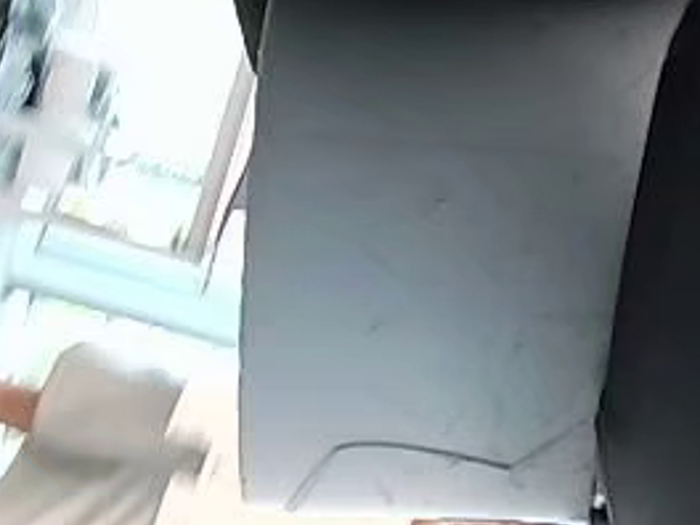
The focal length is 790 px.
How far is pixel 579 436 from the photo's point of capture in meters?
0.08

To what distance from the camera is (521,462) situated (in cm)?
7.9

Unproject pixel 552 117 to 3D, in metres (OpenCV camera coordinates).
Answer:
(0.019, -0.013, 0.071)

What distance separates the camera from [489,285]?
74 mm

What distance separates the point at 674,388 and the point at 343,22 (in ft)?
0.16

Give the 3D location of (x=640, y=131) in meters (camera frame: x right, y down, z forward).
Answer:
(0.027, -0.012, 0.069)

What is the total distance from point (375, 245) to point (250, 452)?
27 millimetres

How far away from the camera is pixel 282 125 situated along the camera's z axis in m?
0.08

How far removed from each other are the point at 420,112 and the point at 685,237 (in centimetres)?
3.0

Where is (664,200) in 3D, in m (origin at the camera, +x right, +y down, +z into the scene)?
(0.024, -0.005, 0.057)

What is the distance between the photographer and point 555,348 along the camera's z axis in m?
0.07

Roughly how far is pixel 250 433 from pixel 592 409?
0.04 metres

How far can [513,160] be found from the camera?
0.235 ft

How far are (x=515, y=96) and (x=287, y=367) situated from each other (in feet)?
0.11

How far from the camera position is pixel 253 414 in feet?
0.28

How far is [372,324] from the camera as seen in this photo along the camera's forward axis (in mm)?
78

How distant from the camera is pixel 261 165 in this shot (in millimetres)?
77
